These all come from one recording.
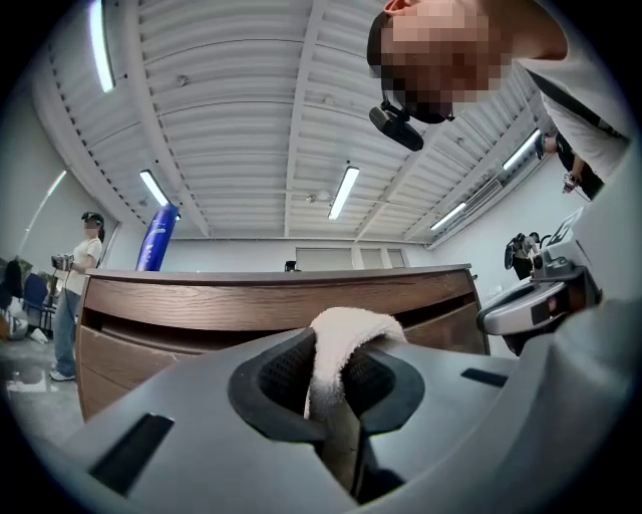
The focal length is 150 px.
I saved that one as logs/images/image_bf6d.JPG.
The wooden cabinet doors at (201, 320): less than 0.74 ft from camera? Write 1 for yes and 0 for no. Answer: 1
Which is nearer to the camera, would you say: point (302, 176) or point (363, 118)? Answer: point (363, 118)
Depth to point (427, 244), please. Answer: about 15.8 ft
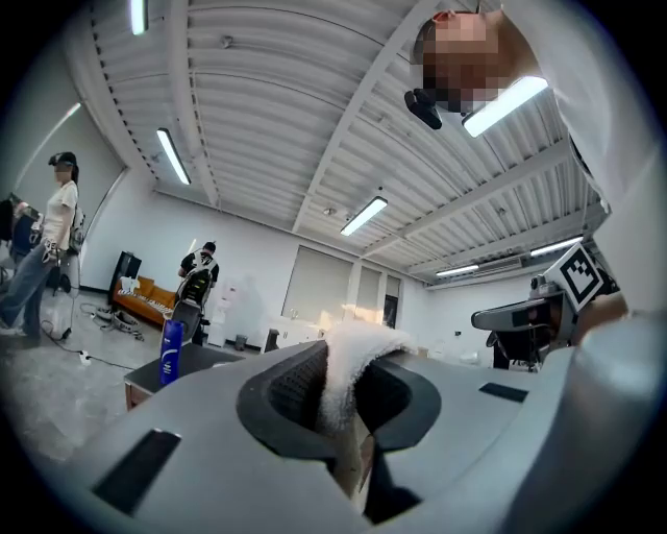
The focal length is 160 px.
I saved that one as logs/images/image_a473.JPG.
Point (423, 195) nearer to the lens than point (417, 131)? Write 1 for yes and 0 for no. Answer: 0
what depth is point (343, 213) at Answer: about 8.3 ft
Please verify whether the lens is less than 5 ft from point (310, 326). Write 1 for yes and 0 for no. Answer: 0
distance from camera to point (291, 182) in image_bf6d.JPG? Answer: about 7.8 ft
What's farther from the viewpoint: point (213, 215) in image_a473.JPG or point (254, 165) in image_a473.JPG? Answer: point (213, 215) in image_a473.JPG
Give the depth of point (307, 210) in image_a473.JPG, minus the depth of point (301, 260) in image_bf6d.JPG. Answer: -2.6 ft
